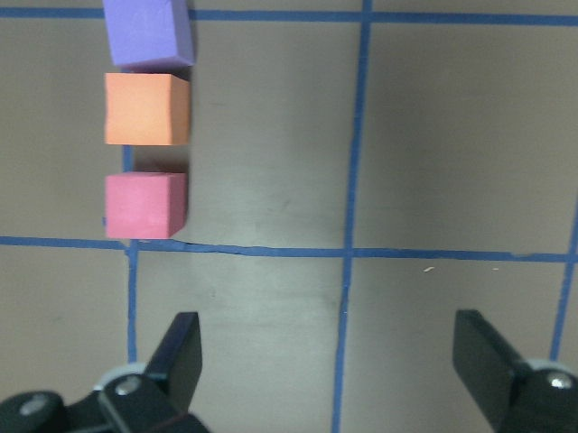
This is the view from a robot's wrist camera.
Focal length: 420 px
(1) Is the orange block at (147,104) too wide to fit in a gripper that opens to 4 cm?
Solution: Yes.
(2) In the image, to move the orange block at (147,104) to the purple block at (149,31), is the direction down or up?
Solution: up
